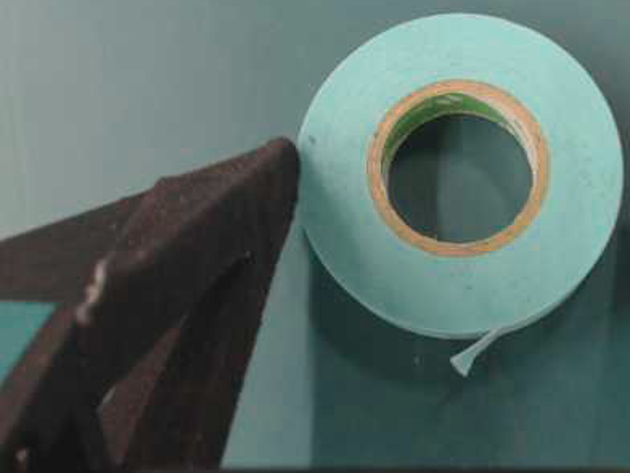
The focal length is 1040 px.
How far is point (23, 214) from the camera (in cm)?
18.0
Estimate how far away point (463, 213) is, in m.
0.180
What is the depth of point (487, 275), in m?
0.166
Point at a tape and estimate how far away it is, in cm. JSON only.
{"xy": [486, 66], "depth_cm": 17.5}
